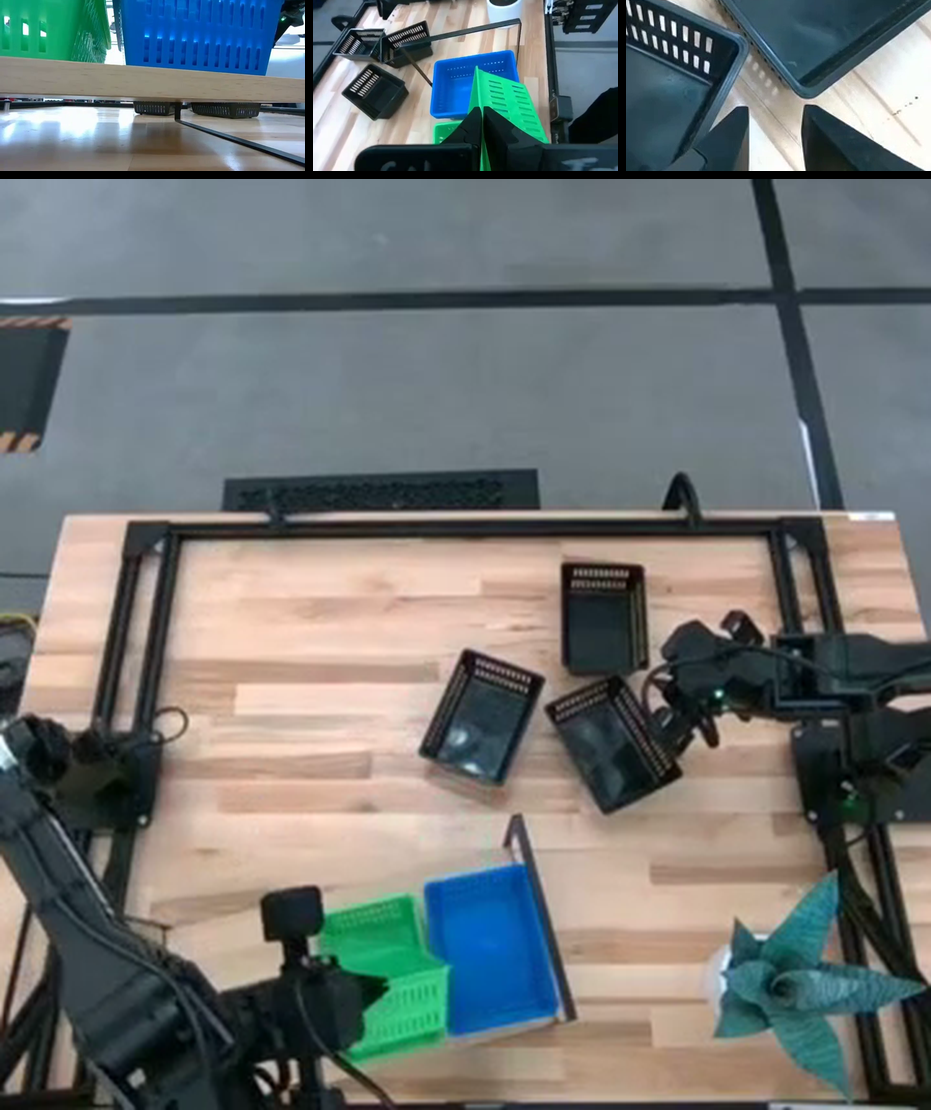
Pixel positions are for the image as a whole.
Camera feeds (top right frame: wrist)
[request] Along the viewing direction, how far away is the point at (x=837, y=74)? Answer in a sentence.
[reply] The distance between the lens and the point at (x=837, y=74) is 6.9 inches.
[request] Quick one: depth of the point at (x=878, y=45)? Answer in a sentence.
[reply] In this image, the depth of the point at (x=878, y=45) is roughly 7.2 inches.
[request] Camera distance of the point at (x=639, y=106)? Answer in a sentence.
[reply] As far as I can tell, the point at (x=639, y=106) is 8.1 inches from the camera.
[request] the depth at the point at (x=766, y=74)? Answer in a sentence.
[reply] In this image, the depth of the point at (x=766, y=74) is roughly 8.8 inches.
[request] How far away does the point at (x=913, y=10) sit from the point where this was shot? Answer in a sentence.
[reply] The picture puts the point at (x=913, y=10) at a depth of 7.6 inches.
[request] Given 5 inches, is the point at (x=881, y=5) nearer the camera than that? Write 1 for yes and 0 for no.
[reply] 0
